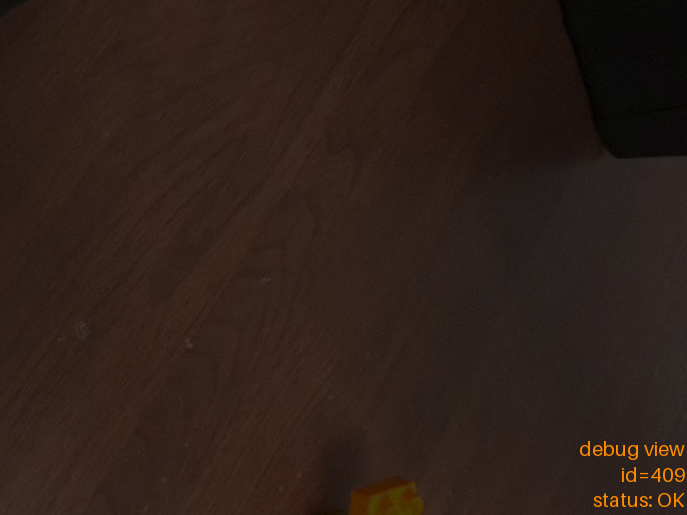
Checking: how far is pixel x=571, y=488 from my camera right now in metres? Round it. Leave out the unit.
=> 0.50
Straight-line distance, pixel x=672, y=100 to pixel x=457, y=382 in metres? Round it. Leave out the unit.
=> 0.20
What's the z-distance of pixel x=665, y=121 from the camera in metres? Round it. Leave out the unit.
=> 0.47
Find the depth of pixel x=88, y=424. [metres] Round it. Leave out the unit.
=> 0.19
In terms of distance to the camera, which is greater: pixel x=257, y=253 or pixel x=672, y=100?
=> pixel x=672, y=100
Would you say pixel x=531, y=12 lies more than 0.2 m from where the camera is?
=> yes
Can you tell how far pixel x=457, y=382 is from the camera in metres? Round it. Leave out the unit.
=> 0.37
